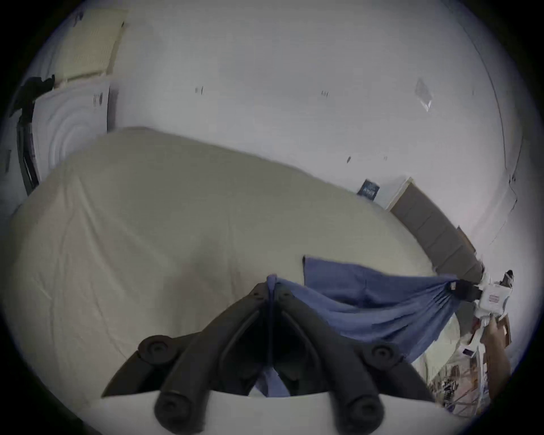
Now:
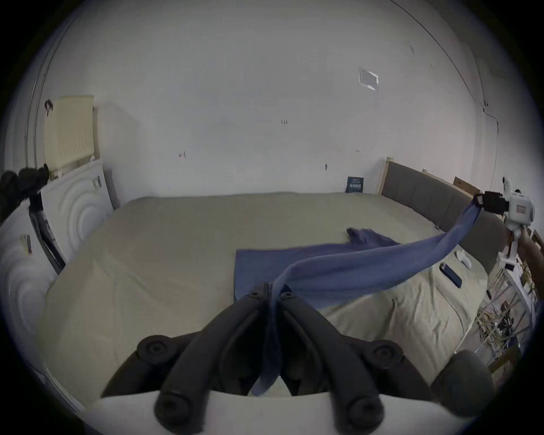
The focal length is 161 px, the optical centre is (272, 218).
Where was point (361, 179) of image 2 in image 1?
[377, 188]
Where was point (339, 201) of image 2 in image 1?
[349, 204]
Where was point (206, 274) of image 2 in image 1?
[171, 238]
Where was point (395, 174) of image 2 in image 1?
[412, 197]
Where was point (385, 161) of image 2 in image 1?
[407, 180]
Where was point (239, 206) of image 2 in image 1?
[241, 166]
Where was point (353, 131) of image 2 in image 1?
[389, 136]
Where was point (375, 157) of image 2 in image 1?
[398, 172]
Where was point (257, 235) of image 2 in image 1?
[252, 206]
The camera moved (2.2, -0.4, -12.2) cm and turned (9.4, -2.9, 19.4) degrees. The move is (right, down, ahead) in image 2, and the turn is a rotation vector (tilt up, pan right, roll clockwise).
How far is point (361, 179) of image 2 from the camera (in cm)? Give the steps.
Match in image 1: (377, 188)
Lens distortion: too large to triangulate
Estimated depth ~ 121.5 cm
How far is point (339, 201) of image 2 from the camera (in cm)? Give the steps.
Match in image 1: (349, 204)
Lens distortion: too large to triangulate
Estimated depth ~ 97.6 cm
